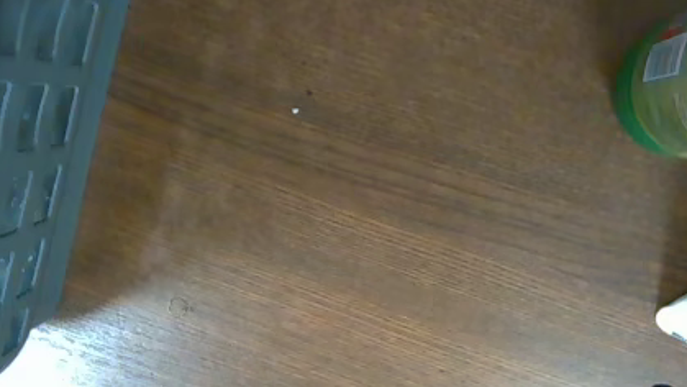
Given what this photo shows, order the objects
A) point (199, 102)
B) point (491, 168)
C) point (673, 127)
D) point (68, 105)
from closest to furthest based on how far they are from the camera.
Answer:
point (673, 127), point (68, 105), point (491, 168), point (199, 102)

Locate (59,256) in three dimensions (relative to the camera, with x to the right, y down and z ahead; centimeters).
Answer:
(-15.3, 3.5, 29.6)

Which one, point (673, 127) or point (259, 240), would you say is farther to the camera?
point (259, 240)

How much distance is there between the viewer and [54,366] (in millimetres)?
323

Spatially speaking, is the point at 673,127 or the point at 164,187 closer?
the point at 673,127

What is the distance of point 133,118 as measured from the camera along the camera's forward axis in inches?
11.68

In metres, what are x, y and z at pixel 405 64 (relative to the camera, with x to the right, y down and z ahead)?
(0.032, -0.064, 0.270)

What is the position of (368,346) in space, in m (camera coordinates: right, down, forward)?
(0.014, 0.085, 0.290)

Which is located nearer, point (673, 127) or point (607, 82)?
point (673, 127)

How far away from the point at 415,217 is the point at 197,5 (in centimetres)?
15.6

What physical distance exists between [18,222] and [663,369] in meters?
0.32

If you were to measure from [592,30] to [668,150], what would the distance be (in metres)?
0.07

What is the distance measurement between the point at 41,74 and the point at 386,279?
18.0cm

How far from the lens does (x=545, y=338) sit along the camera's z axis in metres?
0.27

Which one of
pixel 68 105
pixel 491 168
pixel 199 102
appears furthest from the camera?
pixel 199 102

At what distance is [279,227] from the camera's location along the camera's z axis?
0.29 meters

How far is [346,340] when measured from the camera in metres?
0.29

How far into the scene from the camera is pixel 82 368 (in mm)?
320

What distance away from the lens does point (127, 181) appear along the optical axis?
0.30 meters

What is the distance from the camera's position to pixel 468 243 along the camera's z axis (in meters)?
0.28

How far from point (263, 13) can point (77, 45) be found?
0.09m

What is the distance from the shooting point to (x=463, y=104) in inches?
10.55

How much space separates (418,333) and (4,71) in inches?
8.54
